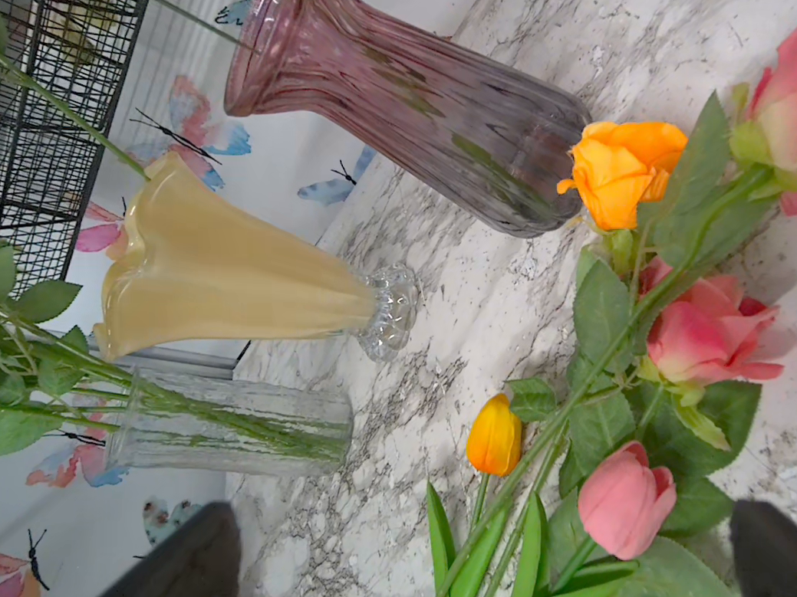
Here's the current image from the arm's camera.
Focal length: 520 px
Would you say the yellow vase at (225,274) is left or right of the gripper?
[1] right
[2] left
[2] left
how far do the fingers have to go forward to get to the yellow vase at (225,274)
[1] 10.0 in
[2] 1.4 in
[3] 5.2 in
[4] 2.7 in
[1] 10.0 in
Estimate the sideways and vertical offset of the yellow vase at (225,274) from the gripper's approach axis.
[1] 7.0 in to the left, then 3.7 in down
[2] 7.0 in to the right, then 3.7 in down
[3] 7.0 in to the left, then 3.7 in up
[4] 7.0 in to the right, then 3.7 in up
[1] 7.0 in to the left, then 3.7 in down
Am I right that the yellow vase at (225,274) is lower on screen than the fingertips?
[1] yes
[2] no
[2] no
